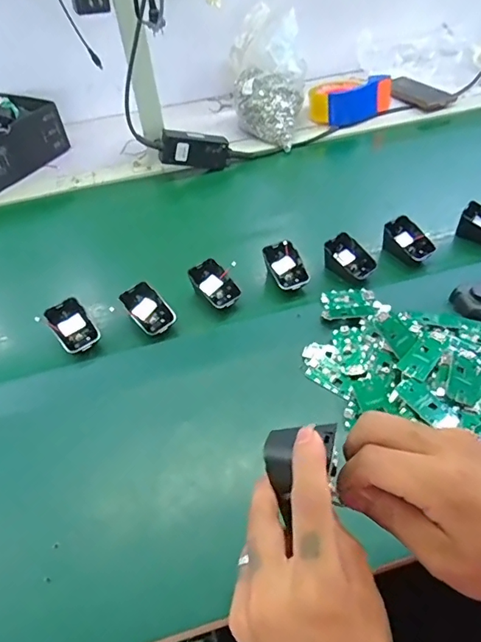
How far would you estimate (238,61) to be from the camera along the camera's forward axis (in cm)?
93.9

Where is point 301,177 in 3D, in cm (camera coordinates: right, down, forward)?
(12.1, -28.3, 92.8)

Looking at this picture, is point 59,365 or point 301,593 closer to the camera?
point 301,593

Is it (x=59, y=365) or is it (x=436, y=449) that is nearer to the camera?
(x=436, y=449)

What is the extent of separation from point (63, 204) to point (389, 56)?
78.3 cm

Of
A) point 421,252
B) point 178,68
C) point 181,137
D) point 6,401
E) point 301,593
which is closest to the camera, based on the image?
point 301,593

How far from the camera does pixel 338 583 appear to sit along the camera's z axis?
0.711 feet

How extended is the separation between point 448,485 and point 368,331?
0.316m

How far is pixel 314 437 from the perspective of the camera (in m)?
0.256

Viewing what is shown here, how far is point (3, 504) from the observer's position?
46.8cm

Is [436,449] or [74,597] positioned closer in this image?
[436,449]

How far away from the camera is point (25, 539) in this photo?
0.450 meters

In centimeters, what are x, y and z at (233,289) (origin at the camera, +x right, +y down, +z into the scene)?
(-0.9, -4.0, 59.6)

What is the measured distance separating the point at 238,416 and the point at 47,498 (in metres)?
0.209

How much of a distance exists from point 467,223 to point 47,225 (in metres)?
0.723

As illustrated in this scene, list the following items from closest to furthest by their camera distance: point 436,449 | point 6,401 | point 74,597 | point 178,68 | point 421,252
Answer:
point 436,449, point 74,597, point 6,401, point 421,252, point 178,68

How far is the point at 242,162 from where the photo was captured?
0.865m

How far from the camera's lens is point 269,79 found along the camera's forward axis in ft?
2.781

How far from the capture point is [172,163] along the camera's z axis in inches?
31.43

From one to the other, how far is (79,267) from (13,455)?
1.713 feet

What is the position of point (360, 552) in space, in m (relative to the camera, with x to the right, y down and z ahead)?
(0.064, 0.124, 0.252)

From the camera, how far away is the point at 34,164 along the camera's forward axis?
858 millimetres

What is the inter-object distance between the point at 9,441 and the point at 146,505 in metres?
0.172
